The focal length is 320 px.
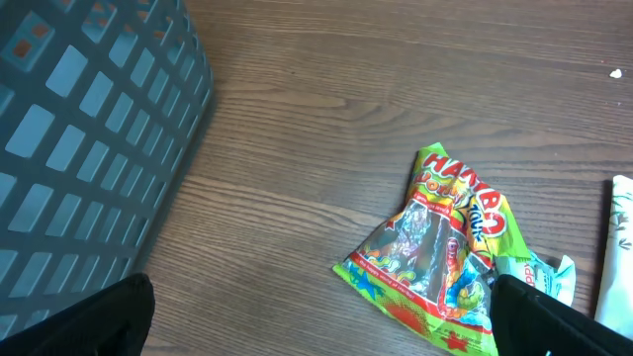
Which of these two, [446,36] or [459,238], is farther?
[446,36]

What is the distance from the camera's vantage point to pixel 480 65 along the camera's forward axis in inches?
14.16

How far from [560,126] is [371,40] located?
22.5 centimetres

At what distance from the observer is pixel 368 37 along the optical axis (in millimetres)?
386

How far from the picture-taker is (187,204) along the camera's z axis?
34.2cm

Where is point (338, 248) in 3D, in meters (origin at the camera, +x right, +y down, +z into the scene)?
(0.020, 0.067, 0.313)

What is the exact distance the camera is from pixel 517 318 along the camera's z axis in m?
0.067

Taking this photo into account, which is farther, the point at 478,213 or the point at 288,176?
the point at 288,176

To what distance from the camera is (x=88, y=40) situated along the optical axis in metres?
0.179

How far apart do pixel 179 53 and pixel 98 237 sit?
0.505ft

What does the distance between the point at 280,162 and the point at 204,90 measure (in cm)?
10.4

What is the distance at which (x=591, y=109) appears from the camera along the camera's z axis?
33.2 cm

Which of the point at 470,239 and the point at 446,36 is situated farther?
the point at 446,36

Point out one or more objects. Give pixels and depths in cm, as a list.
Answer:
- candy bag (441, 262): 26.5 cm

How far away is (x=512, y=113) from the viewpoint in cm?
33.9

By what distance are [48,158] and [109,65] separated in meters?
0.065

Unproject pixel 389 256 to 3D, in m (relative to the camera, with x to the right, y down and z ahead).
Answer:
(0.061, 0.066, 0.276)

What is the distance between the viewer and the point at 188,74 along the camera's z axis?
278 millimetres
